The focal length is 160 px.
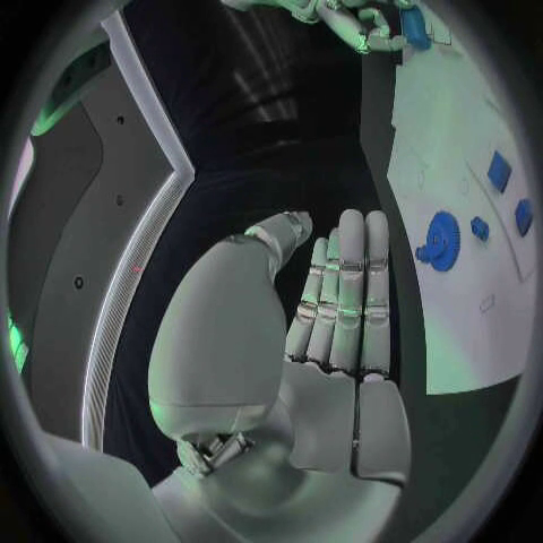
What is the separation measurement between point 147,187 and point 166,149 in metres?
0.418

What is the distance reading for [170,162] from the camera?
4.683 ft

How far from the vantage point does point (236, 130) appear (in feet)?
3.806

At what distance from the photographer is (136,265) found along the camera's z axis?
1.242m

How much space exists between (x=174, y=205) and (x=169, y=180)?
0.264 meters

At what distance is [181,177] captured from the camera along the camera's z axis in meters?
1.488

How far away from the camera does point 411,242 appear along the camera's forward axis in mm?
216

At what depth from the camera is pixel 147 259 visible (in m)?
1.337

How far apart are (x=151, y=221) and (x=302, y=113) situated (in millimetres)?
1674

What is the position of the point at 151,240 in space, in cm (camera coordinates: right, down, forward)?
(-131.7, -27.4, 133.3)

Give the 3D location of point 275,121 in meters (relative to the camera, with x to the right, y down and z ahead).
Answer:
(0.016, -0.972, 1.015)

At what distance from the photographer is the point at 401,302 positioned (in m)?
0.265

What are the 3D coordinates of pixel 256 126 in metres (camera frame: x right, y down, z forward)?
(-0.148, -1.001, 1.087)

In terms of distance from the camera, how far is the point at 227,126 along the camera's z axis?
1.147 meters

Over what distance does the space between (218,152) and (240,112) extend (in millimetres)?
456

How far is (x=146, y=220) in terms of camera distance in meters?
1.282
